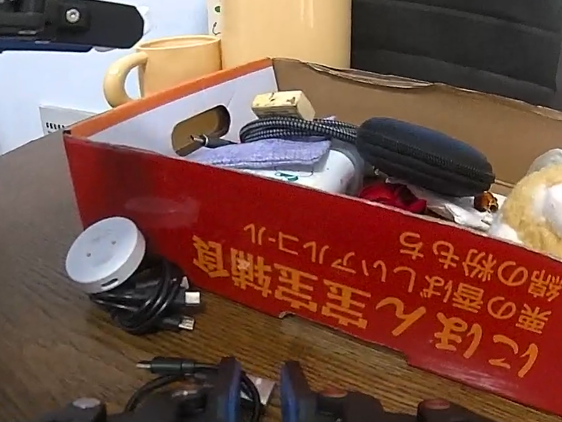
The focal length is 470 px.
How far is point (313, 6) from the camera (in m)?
0.398
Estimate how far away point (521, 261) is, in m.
0.133
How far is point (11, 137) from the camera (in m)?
1.388
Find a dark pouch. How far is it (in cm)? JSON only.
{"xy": [429, 158], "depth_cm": 21.0}
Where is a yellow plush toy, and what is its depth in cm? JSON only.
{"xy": [561, 212], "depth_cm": 14.9}
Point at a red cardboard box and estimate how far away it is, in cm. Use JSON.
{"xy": [491, 314], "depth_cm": 14.9}
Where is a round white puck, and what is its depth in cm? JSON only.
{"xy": [108, 252], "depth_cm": 21.2}
